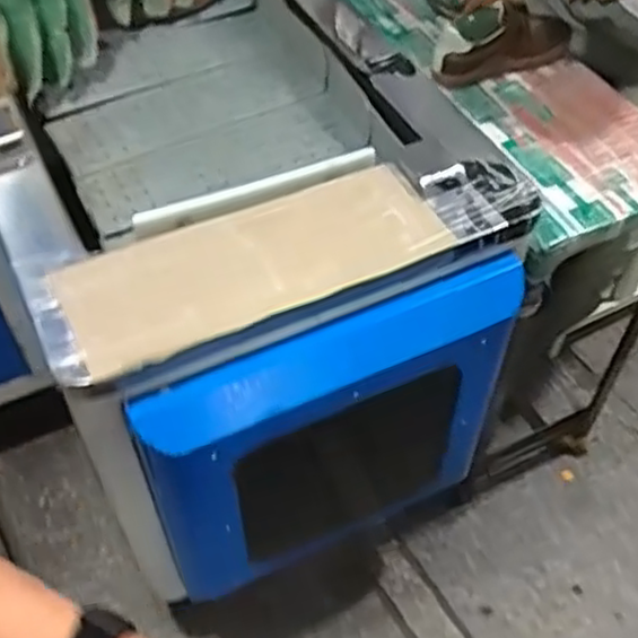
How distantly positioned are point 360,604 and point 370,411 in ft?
1.94

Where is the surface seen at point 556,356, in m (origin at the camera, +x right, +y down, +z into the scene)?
(0.505, 0.081, 1.681)

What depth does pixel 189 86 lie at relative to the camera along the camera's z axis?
3.686 feet

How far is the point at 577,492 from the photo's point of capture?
1499 millimetres

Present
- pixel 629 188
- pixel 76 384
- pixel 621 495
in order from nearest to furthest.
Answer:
pixel 76 384 → pixel 629 188 → pixel 621 495

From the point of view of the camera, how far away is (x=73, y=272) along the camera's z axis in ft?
2.79

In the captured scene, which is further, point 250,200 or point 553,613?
point 553,613

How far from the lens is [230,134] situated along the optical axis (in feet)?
3.52

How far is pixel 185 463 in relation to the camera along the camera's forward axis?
2.807 ft

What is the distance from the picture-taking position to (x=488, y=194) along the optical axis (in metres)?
0.93

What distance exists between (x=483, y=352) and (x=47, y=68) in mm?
682

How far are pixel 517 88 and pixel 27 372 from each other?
91.7 cm

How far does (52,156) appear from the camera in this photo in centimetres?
100.4

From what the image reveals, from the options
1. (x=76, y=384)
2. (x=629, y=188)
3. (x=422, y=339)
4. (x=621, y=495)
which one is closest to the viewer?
(x=76, y=384)

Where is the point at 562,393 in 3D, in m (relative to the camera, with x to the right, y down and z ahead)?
(0.514, 0.159, 1.660)

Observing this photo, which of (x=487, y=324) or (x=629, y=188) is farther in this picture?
(x=629, y=188)

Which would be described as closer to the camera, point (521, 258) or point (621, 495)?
point (521, 258)

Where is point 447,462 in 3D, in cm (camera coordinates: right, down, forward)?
(17.8, 19.9, 108.6)

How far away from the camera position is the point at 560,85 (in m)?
1.16

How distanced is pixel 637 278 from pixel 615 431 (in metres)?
0.32

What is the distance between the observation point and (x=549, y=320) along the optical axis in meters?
1.28

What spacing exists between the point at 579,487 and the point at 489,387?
60.3 centimetres

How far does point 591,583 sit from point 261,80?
1016 mm
